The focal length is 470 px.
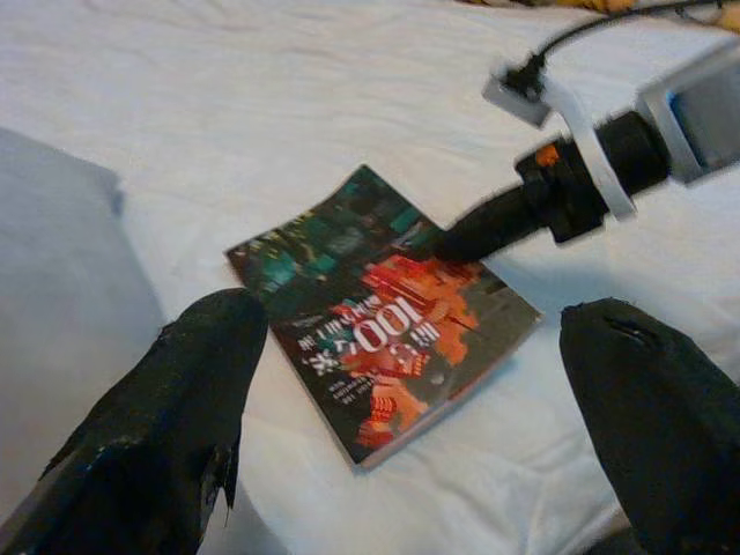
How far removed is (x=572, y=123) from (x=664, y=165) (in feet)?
0.181

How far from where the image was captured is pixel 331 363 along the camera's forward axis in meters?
0.301

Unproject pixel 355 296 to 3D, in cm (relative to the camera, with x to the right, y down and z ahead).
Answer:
(-1.3, 1.2, 33.4)

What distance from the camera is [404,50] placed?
0.631 metres

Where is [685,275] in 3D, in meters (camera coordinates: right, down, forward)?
(0.257, -0.003, 0.388)

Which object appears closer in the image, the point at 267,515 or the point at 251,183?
the point at 267,515

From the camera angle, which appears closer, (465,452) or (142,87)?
(465,452)

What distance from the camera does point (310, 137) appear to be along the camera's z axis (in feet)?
1.603

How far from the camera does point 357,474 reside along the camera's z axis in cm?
26.5

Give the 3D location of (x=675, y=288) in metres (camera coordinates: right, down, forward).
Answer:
(0.243, 0.007, 0.378)

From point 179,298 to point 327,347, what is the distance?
115mm

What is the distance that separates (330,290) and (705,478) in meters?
0.287

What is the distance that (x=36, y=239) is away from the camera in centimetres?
20.9

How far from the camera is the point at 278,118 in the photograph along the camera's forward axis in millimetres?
510

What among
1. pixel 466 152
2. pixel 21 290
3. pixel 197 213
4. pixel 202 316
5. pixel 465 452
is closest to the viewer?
pixel 202 316

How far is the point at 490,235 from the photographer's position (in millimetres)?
316

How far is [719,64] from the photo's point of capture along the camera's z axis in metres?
0.217

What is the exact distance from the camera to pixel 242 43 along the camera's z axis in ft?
2.042

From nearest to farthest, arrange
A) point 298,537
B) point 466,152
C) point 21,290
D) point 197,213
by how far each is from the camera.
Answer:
point 21,290, point 298,537, point 197,213, point 466,152

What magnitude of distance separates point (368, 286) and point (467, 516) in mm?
159

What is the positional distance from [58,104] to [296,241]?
1.145ft

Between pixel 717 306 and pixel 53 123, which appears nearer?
pixel 717 306

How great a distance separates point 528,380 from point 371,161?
25.9 centimetres
